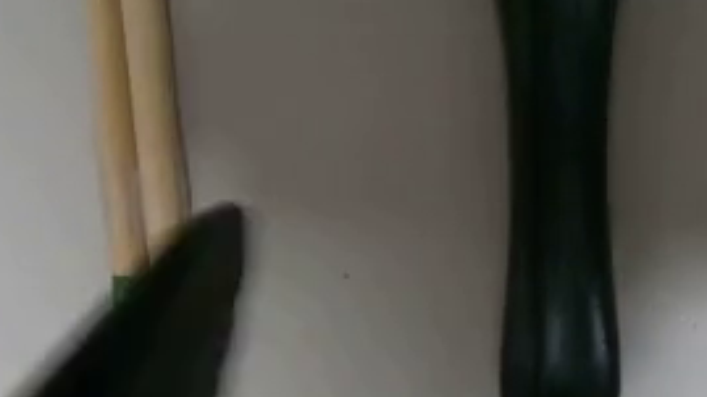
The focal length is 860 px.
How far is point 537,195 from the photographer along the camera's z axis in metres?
0.142

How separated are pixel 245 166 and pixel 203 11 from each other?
0.099 feet

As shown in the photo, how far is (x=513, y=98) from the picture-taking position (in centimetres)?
14.2

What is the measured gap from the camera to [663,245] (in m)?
0.164

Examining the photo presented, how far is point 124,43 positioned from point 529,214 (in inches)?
3.22

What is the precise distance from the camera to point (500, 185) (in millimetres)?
168

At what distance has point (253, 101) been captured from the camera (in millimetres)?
174

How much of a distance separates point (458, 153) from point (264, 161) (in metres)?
0.038

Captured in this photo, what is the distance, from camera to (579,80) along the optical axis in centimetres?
13.7

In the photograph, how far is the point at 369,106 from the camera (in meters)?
0.171

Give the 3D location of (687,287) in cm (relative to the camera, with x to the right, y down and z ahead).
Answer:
(6.7, 1.8, 16.5)

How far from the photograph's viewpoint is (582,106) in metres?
0.138

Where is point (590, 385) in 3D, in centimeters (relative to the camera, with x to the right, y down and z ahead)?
(4.1, 3.2, 14.4)

